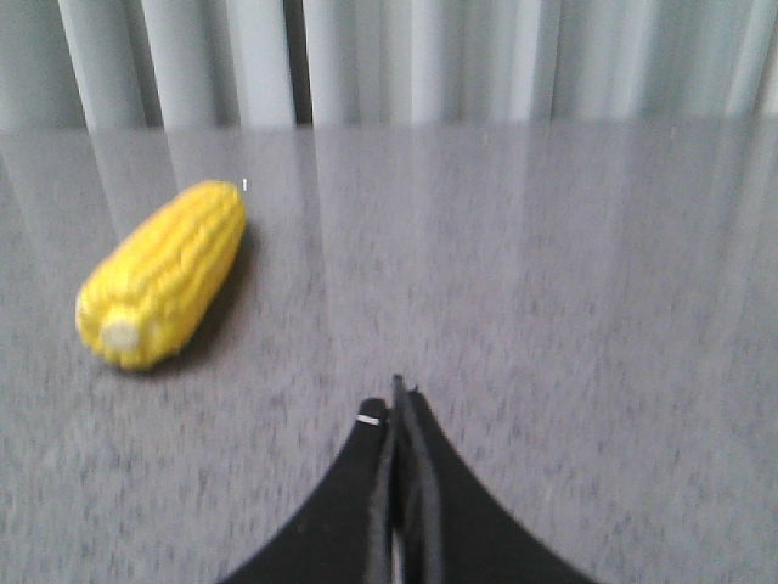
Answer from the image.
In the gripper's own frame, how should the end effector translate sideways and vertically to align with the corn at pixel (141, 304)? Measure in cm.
10.8 cm left, then 3.0 cm down
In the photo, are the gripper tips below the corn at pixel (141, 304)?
yes
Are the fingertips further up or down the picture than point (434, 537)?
up
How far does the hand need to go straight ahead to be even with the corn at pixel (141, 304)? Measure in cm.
13.8 cm
